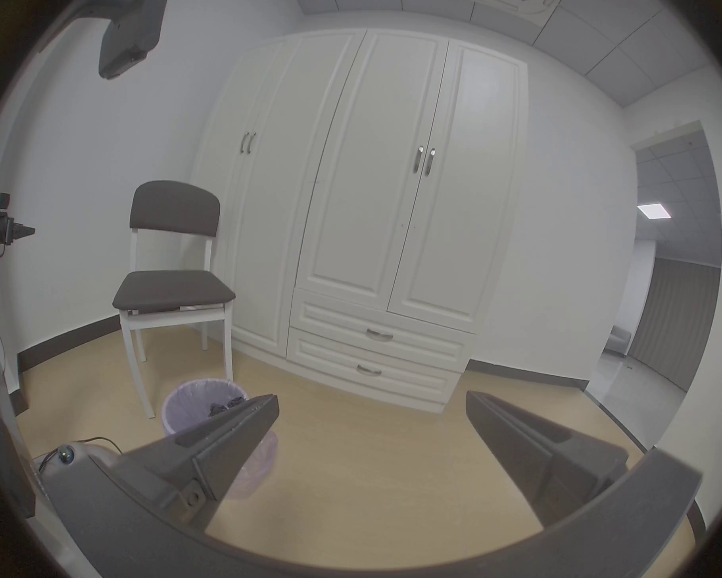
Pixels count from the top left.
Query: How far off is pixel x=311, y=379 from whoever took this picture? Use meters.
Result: 0.945 m
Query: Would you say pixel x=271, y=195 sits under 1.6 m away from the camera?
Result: yes
